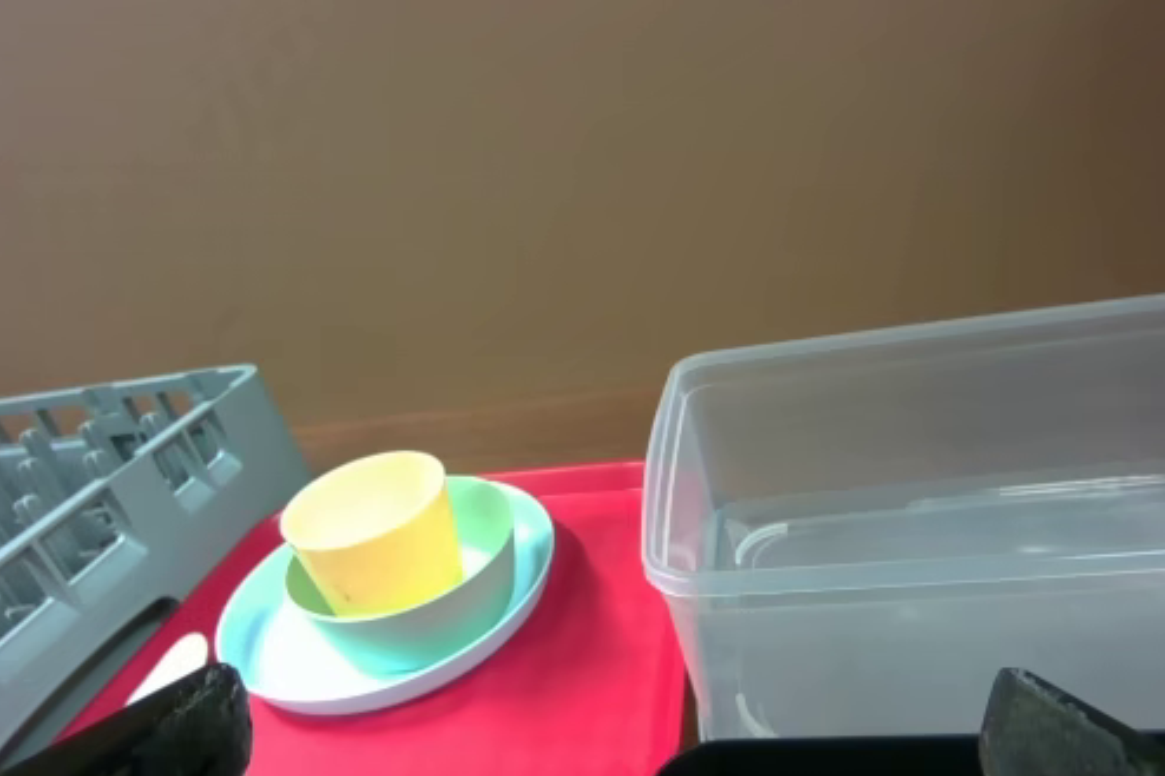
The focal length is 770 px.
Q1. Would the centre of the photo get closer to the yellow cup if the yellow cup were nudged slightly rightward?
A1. Yes

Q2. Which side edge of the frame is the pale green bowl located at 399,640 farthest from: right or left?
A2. Right

